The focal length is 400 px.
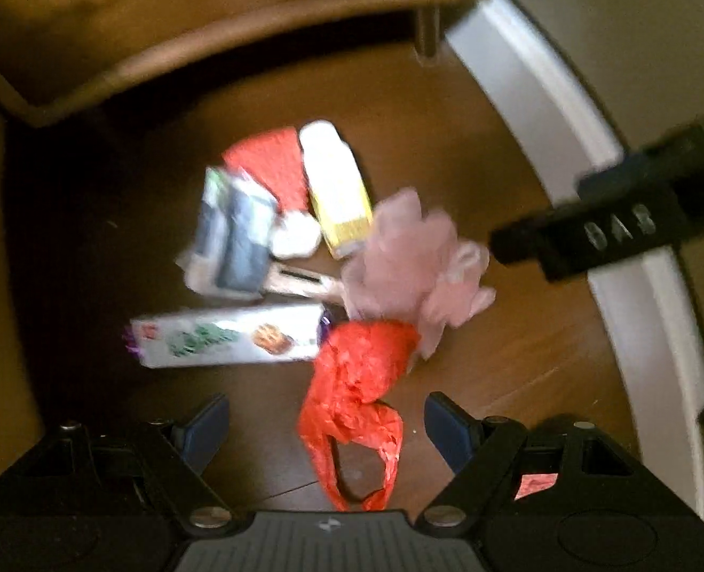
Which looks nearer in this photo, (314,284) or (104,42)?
(104,42)

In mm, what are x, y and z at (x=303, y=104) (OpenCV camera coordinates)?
(-52, -203, 415)

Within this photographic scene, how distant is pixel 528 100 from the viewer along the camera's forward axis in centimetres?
37.7

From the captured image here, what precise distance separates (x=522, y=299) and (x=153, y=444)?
39.6cm

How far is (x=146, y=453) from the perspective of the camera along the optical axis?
7.4 centimetres

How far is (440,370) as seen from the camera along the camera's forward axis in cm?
38.1

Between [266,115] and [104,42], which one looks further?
[266,115]

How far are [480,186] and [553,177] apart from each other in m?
0.086

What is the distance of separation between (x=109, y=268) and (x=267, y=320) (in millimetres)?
189

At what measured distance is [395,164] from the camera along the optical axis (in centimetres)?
40.9

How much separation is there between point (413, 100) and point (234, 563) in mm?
468

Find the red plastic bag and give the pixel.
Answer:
(359, 375)

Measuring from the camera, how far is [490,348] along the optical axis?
0.390 meters

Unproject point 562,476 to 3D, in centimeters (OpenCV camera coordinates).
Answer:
(4.3, 3.8, 6.6)

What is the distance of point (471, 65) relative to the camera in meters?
0.429

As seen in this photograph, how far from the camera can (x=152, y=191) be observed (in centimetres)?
38.6

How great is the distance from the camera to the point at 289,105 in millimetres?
414
